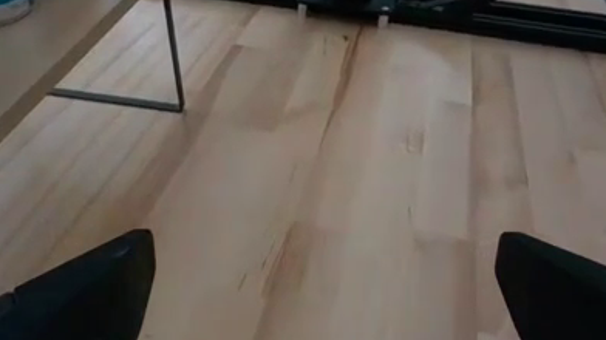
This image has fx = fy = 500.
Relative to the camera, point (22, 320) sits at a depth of 6.4 cm.
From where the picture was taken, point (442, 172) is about 44.6 cm away.
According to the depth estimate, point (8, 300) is 6.9 cm from the camera.
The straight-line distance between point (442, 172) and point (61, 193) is 32.5 cm.
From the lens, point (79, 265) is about 8.3 cm away.
